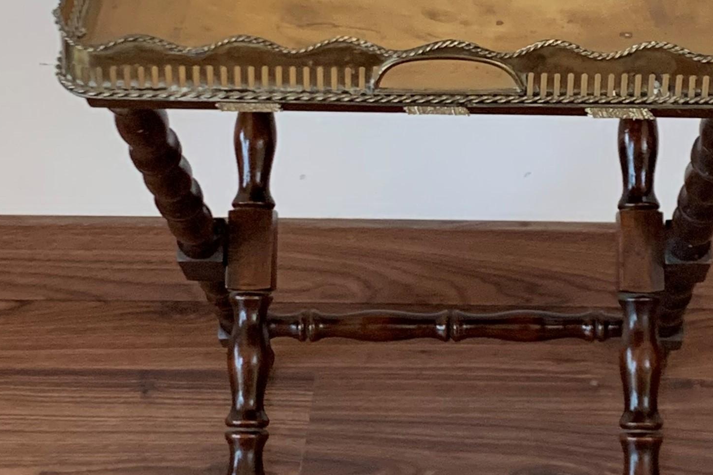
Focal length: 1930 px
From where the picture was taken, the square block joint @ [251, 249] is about 1522 millimeters away.
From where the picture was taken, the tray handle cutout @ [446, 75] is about 1236 millimeters away.
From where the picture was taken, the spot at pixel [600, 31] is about 1248 millimeters away.
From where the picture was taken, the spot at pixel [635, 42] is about 1241 millimeters away.
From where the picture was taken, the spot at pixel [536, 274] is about 1894 millimeters away.
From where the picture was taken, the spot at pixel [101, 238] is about 1874 millimeters away.
